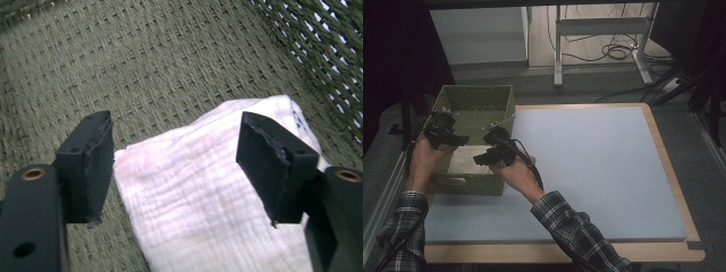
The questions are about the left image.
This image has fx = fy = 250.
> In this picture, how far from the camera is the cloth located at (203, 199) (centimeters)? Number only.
17.6
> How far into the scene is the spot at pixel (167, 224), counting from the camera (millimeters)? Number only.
174
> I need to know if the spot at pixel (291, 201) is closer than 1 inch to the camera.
no
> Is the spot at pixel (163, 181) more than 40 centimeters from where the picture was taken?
no
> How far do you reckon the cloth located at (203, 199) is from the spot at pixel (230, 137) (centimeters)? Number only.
4.7
